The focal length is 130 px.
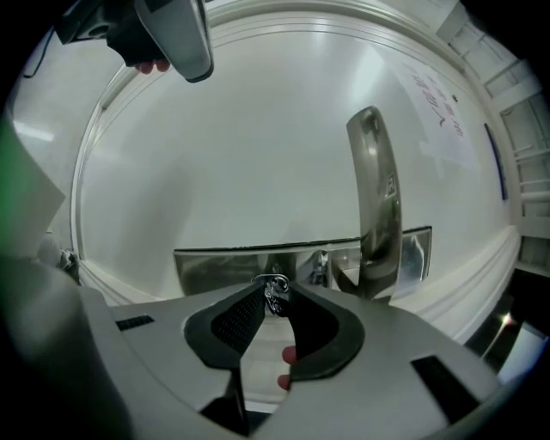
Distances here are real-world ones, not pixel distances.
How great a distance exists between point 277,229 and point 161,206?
0.16 metres

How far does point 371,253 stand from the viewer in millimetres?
63

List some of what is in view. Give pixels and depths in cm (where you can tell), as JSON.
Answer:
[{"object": "shiny metal lock plate", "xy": [301, 263], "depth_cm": 11.6}, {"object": "lever handle", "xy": [378, 198], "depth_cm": 5.8}, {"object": "key", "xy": [276, 296]}]

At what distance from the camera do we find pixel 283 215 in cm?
12.8

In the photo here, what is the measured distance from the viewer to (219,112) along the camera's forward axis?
0.13 meters

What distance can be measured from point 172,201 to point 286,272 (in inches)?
6.49

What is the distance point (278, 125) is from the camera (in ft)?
0.41

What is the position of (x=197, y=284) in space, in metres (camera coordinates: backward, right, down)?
(-0.133, -0.096, 0.080)

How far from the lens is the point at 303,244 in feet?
0.41

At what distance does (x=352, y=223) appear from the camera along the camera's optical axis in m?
0.12

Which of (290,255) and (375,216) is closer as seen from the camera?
(375,216)

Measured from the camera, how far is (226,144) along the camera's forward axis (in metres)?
0.13

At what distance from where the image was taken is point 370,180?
2.38 inches

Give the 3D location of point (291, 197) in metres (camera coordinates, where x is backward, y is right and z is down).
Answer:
(-0.127, 0.015, -0.022)

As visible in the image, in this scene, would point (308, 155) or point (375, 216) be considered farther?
point (308, 155)

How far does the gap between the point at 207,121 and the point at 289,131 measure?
0.11m

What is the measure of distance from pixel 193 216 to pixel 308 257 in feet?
0.44

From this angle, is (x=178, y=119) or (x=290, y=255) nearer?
(x=290, y=255)
